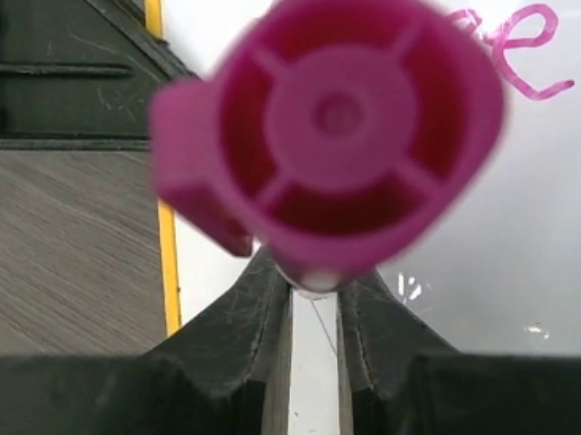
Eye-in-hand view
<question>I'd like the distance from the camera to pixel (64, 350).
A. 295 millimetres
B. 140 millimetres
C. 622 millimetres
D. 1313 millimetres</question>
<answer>A. 295 millimetres</answer>
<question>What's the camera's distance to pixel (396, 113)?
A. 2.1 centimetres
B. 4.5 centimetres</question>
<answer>B. 4.5 centimetres</answer>
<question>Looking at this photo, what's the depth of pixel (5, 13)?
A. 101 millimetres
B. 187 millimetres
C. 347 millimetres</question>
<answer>B. 187 millimetres</answer>
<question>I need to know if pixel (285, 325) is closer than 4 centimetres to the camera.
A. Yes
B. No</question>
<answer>B. No</answer>
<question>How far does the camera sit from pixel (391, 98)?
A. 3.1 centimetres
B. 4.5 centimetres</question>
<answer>B. 4.5 centimetres</answer>
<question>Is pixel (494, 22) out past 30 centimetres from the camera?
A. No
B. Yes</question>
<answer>A. No</answer>
